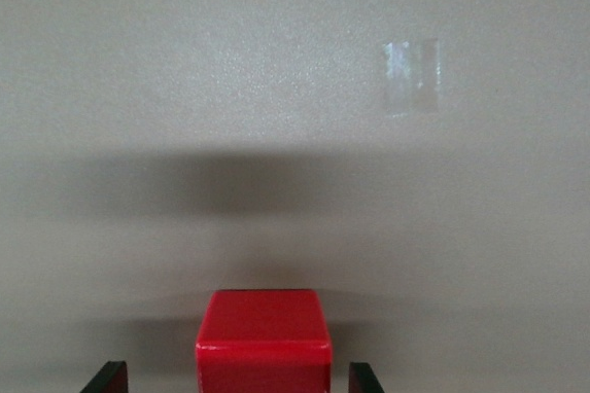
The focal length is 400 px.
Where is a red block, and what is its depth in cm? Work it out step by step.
Location: (264, 344)
Edges: (198, 372), (330, 372)
Size in the image = 330 - 198 = 132 px
Real size ≈ 4.8 cm
Depth = focal length * real size / size in the image = 400 * 4.8 / 132 = 14.5 cm
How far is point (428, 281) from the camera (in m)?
0.186
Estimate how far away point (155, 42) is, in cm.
16.2
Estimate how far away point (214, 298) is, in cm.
18.0
